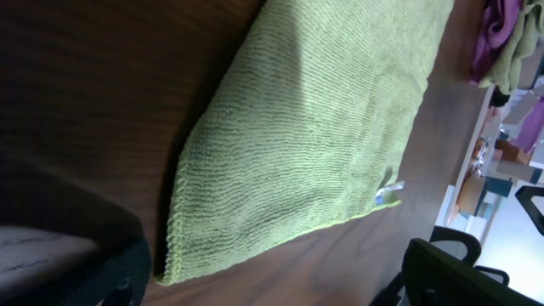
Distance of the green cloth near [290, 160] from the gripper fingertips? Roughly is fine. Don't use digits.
Six centimetres
